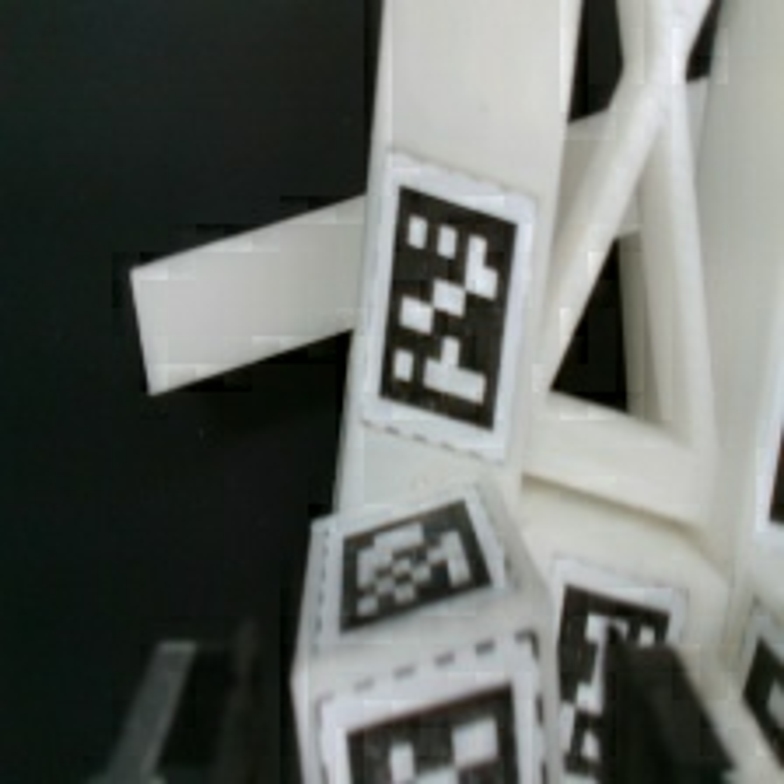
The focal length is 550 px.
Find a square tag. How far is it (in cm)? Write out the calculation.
Location: (446, 323)
Endpoints: (372, 300), (521, 315)
Span in the image = √((521 - 372)² + (315 - 300)²) = 150 px
Actual span ≈ 2.4 cm
Distance = focal length · actual span / span in the image = 550 · 2.4 / 150 = 8.8 cm
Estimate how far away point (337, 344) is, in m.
0.188
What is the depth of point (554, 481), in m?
0.104
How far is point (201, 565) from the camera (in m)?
0.193
